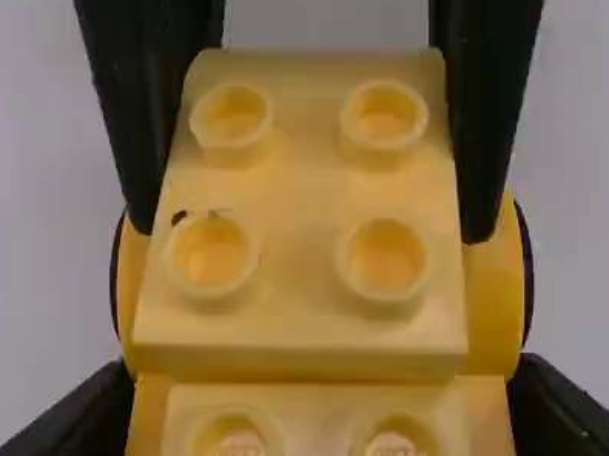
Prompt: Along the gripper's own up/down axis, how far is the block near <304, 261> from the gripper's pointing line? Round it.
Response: 4 cm up

